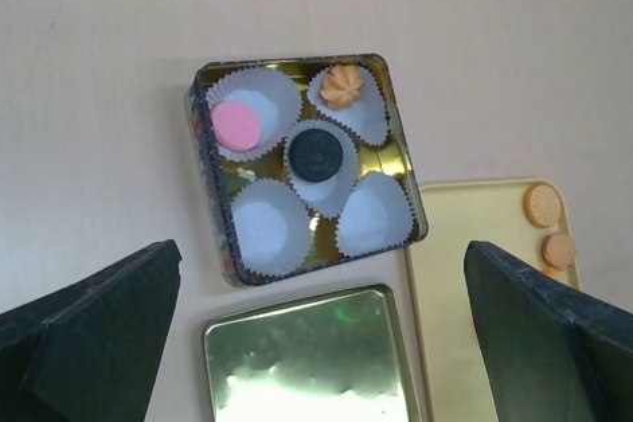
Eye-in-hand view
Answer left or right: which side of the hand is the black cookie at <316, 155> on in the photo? left
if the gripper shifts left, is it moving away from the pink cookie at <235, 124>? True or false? false
